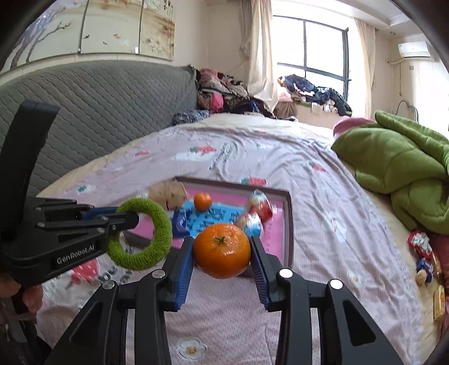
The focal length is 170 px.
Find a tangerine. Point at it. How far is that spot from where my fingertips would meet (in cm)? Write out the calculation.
Where the fingertips would meet: at (224, 244), depth ≈ 12.9 cm
Tangerine: at (222, 248), depth ≈ 9.7 cm
Forward = object depth - fingertip depth = 9.7 - 12.9 = -3.2 cm
Right of the fingertips ≈ -0.2 cm
Down from the fingertips ≈ -0.6 cm
Straight-line distance = √(forward² + right² + down²) = √((-3.2)² + (-0.2)² + (-0.6)²) = 3.3 cm
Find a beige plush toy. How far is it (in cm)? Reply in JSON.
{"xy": [169, 194], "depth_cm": 32.3}
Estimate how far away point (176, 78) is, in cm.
128.9
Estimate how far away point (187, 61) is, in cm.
168.3
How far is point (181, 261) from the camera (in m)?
0.084
